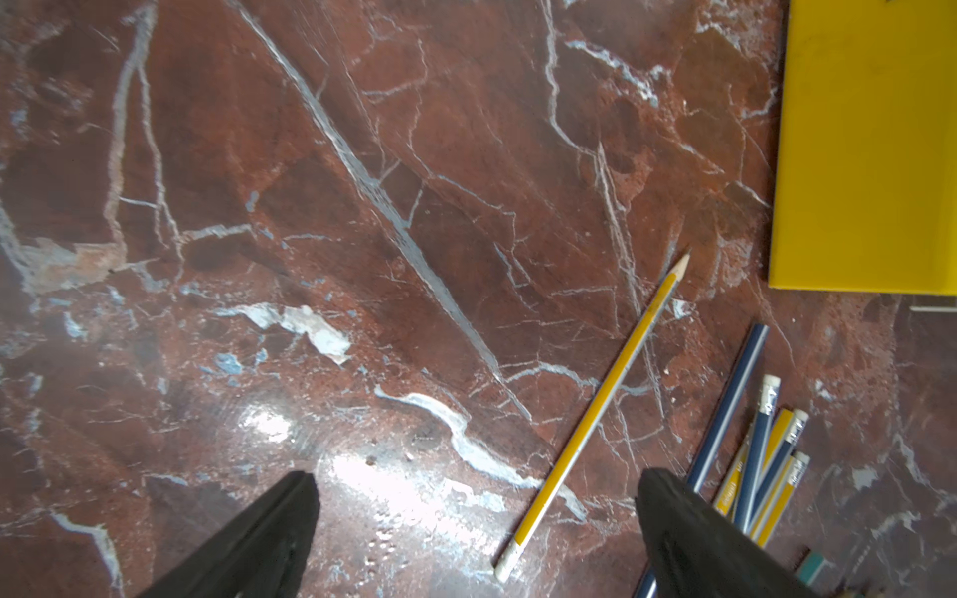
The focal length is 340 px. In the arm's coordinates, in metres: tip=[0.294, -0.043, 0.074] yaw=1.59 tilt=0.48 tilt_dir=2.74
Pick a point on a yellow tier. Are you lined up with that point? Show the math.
Yellow tier: at (870, 145)
Going straight down, the gripper lands at: (447, 406)
Offset right in the picture ≈ 0.173 m
Offset up in the picture ≈ 0.109 m
Picture right, in the arm's axes = (cos(yaw), sin(yaw)) = (cos(1.59), sin(1.59)) = (-0.019, 1.000)
Picture up, in the arm's axes = (-sin(yaw), cos(yaw)) = (-1.000, -0.019)
Move = offset right × picture right + offset up × picture up = 0.173 × (-0.019, 1.000) + 0.109 × (-1.000, -0.019) = (-0.112, 0.171) m
Target = tip + move = (0.294, -0.043) + (-0.112, 0.171) = (0.182, 0.128) m
Length of the move = √((-0.112)² + 0.171²) = 0.204 m
Lined up (within 0.02 m)? 0.204 ≥ 0.02, so no
